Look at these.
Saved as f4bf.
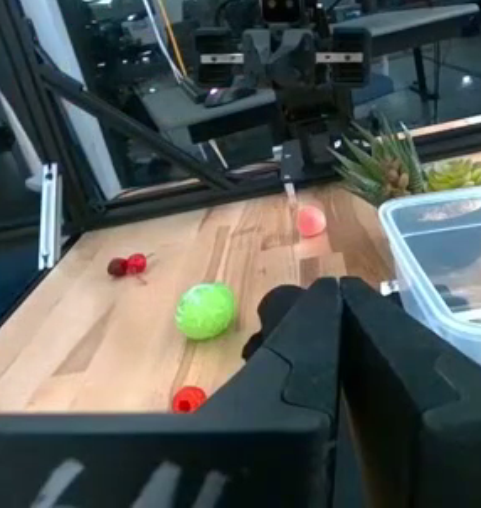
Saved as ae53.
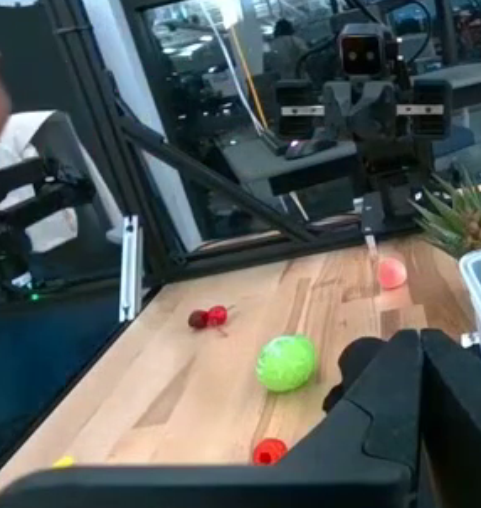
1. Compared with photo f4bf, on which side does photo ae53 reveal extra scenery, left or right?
Left
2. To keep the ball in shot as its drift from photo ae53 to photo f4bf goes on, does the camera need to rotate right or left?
Left
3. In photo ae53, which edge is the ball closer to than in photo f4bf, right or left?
Right
